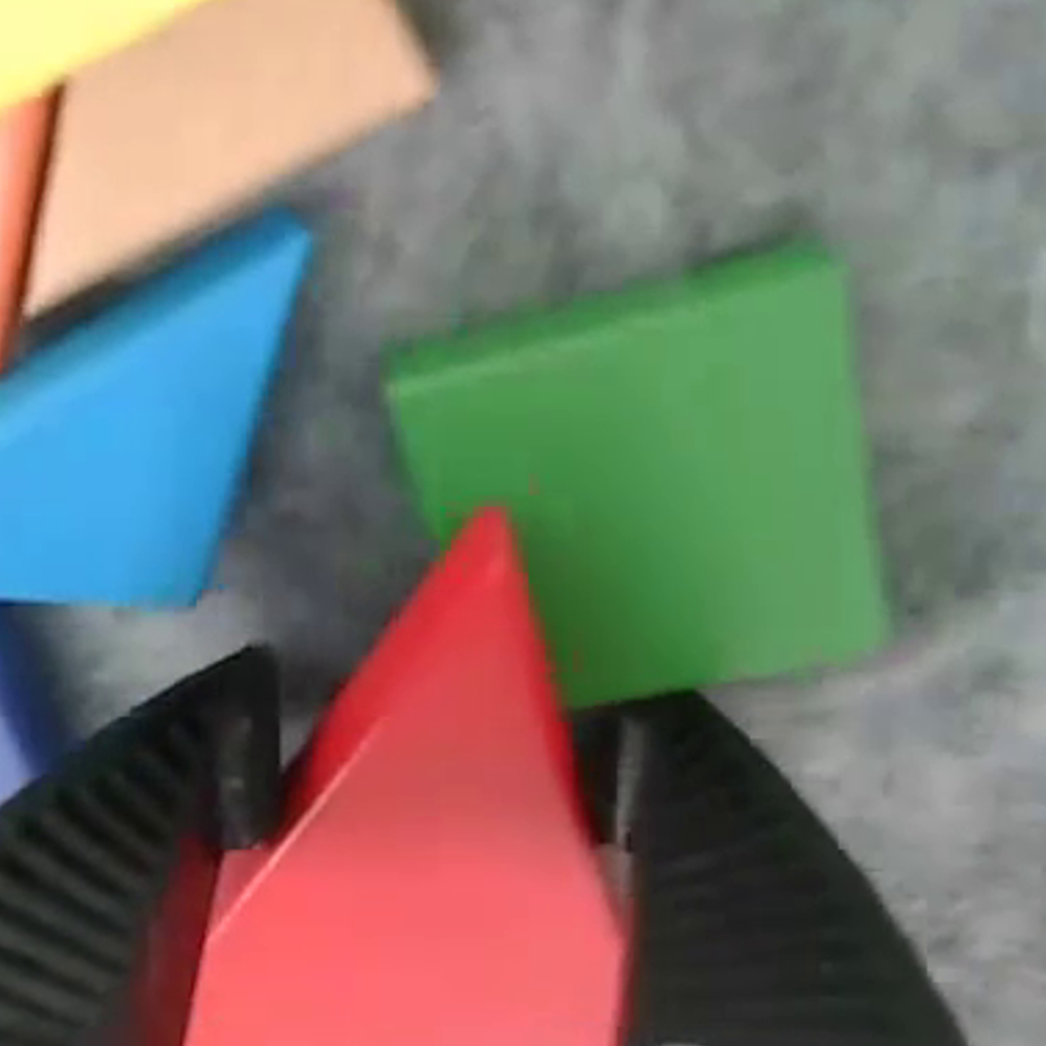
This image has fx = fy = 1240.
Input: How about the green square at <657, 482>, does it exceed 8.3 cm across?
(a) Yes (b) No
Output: (b) No
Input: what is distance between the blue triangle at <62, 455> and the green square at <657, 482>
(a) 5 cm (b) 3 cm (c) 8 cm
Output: (a) 5 cm
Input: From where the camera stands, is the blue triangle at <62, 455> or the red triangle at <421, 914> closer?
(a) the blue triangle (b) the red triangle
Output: (a) the blue triangle
